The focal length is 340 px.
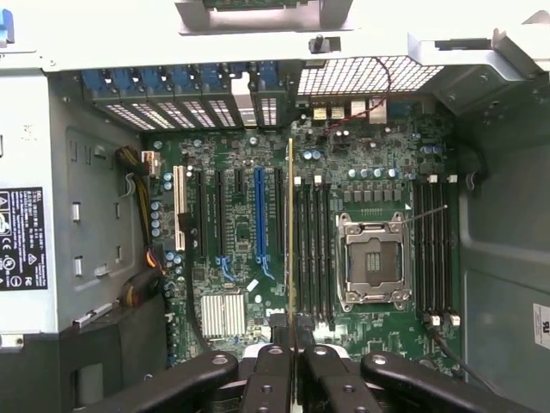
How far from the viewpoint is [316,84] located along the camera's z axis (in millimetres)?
291

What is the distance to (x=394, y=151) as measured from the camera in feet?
1.160

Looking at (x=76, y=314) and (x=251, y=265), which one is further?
(x=251, y=265)

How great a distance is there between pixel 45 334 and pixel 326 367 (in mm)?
196

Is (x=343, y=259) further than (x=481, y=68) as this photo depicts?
Yes

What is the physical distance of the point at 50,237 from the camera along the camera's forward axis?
0.210 m

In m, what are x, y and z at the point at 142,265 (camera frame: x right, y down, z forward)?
(-0.135, 0.056, 0.345)

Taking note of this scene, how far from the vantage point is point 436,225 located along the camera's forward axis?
351mm

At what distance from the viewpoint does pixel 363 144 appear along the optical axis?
0.353 meters

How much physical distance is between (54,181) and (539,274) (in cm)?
34.6

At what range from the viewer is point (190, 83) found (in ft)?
0.789

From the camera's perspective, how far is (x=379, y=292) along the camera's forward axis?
350 millimetres

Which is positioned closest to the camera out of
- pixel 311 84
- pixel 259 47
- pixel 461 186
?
pixel 259 47

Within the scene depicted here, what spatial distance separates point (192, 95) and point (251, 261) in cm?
18.0

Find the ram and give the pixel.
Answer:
(291, 233)

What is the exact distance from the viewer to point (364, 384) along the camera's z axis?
0.286 feet

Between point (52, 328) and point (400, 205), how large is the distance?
31.8cm

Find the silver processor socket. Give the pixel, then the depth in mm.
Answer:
(372, 259), 352 mm

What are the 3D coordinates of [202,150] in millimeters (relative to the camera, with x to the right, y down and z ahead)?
(-75, -64, 355)
